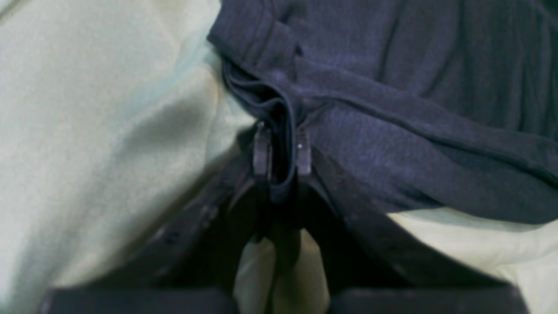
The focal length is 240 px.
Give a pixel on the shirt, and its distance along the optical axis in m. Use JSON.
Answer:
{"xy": [392, 130], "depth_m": 0.138}

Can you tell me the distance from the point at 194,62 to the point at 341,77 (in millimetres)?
78

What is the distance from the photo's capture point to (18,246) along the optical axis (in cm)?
8.2

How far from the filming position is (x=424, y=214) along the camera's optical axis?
0.473ft

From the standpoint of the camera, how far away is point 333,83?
0.133 m

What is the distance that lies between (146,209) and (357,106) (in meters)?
0.117

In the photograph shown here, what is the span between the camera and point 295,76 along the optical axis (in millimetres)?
126

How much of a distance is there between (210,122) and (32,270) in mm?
85

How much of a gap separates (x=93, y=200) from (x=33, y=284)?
3.5cm

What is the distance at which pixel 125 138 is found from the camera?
3.68 inches

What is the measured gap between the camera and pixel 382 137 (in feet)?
0.440

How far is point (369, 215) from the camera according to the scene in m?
0.066

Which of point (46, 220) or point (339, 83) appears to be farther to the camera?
point (339, 83)

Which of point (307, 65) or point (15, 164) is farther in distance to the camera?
point (307, 65)

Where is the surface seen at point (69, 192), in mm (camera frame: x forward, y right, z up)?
(89, -81, -12)

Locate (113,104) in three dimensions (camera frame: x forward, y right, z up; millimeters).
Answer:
(96, -69, 22)

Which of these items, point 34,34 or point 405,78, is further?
point 405,78

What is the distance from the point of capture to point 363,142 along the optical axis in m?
0.132
